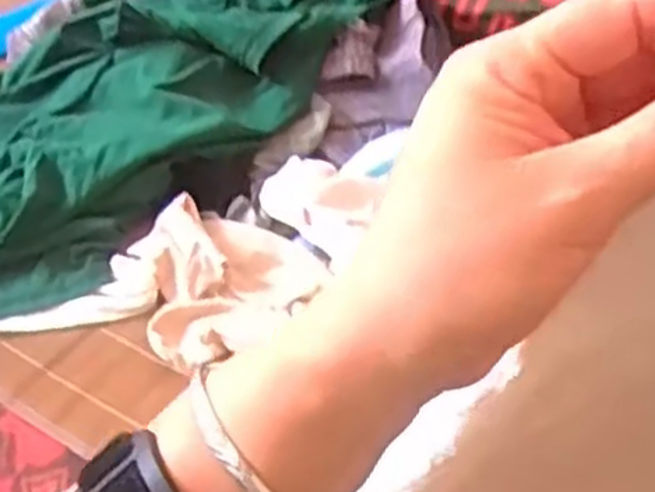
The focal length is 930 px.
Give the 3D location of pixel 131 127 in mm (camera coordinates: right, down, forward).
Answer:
(-185, -111, 855)

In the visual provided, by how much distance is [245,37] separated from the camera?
3.103 ft

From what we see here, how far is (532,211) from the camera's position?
23.7cm

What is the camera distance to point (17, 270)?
2.620 ft

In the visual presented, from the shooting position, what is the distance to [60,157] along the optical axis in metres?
0.82

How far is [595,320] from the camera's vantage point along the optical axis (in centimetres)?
32.2

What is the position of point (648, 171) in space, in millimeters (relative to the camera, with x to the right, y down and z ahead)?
(76, -18, 241)

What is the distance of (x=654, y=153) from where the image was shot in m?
0.24

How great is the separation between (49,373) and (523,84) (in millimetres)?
563

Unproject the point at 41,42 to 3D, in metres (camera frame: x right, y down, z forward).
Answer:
(-0.315, -0.224, 0.978)

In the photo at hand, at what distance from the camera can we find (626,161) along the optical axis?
0.24 meters

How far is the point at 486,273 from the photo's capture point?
0.792ft

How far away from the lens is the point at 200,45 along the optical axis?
37.12 inches
